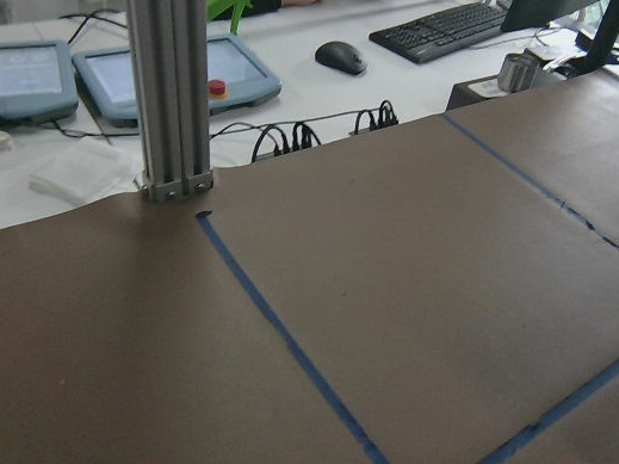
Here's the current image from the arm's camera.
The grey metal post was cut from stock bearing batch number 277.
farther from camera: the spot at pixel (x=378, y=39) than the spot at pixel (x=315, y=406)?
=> Yes.
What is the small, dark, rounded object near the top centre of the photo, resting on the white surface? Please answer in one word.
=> Mouse
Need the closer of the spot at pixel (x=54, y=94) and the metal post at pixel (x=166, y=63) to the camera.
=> That's the metal post at pixel (x=166, y=63).
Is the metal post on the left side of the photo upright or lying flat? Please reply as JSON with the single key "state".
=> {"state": "upright"}
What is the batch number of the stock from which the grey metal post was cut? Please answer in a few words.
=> Batch number 277
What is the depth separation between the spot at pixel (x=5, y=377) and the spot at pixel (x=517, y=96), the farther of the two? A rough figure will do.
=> by 303 millimetres
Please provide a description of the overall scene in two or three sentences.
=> A brown surface marked with strips of blue tape fills most of the view, and a grey metal post stands at its far edge on the left. Beyond it is a white surface holding a black keyboard, a black mouse, several cables and two blue-edged devices with screens, one of which has a red button.
